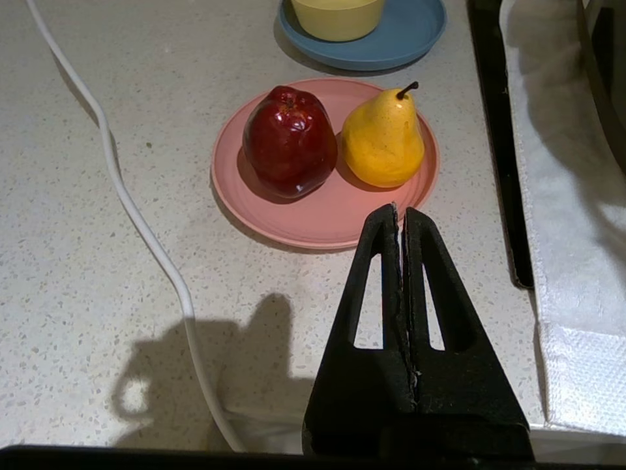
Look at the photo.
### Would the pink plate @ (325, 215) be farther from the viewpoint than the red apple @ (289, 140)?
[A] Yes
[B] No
A

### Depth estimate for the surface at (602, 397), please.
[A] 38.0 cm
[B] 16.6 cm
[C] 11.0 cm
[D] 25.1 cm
D

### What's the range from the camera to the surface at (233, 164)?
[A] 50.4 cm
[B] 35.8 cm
B

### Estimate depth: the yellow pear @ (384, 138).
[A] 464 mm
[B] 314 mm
B

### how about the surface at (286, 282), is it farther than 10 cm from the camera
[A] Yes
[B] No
A

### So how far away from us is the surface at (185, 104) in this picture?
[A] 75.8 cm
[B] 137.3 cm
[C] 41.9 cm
C

